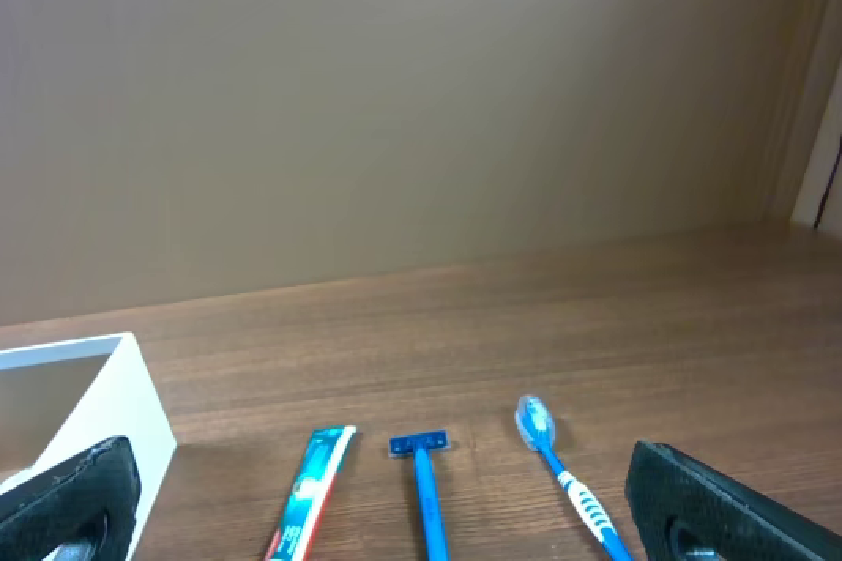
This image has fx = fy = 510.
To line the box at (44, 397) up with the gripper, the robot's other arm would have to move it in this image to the right.
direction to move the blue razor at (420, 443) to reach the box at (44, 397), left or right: left
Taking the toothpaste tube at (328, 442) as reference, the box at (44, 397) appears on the left side in the photo.
